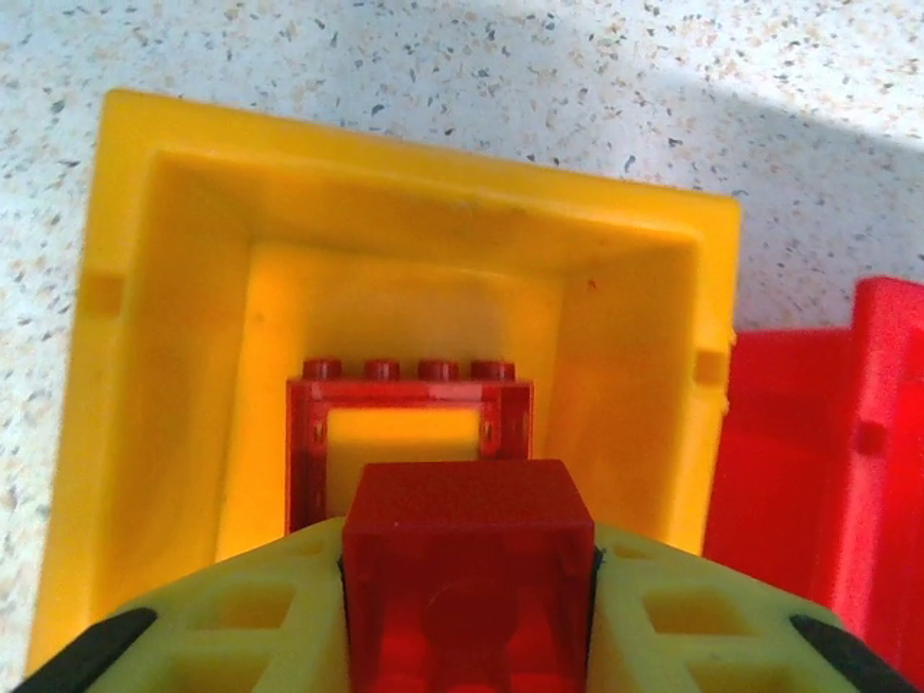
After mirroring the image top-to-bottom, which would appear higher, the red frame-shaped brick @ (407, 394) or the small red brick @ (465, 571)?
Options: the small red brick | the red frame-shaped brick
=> the small red brick
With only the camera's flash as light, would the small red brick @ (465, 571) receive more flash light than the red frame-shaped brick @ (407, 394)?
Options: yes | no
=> yes
